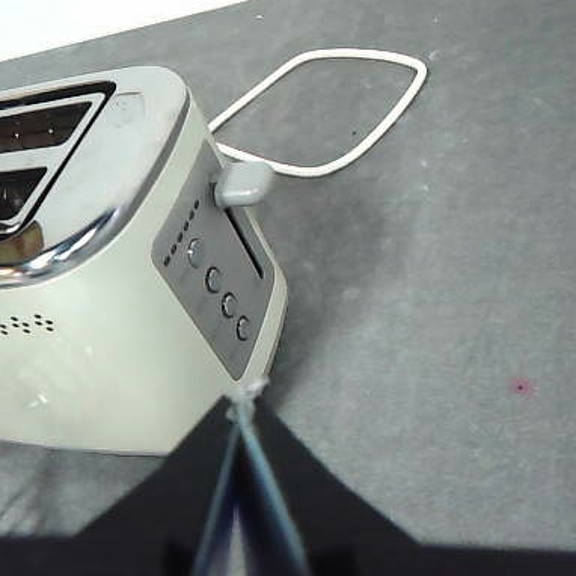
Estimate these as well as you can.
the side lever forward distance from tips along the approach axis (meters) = 0.219
